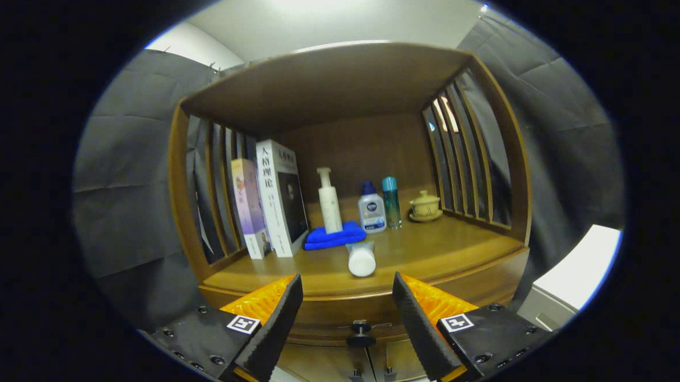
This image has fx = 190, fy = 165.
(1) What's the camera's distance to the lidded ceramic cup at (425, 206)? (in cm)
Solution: Looks like 44.0 cm.
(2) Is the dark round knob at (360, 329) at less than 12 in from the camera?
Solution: Yes
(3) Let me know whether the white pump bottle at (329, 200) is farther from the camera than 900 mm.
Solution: No
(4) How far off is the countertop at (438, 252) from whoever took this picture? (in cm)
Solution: 25.8 cm, roughly.
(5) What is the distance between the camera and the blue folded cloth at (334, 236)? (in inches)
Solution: Roughly 15.6 in from the viewpoint.
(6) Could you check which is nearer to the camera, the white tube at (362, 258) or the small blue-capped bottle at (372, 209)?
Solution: The white tube.
